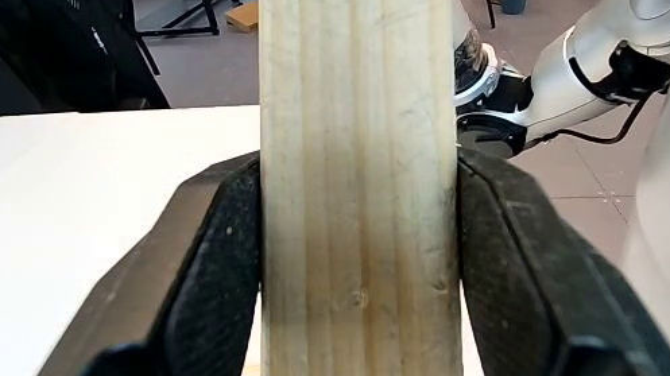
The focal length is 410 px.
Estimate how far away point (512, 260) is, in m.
0.059
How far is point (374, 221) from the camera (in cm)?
8.3
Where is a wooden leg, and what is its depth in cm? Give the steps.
Location: (363, 355)
Opposite edges: (261, 107), (450, 105)
Size in the image = √((450 - 261)² + (107 - 105)²) = 189 px
True size ≈ 3.9 cm
Distance = focal length × true size / size in the image = 410 × 3.9 / 189 = 8.5 cm
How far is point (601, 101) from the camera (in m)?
0.344
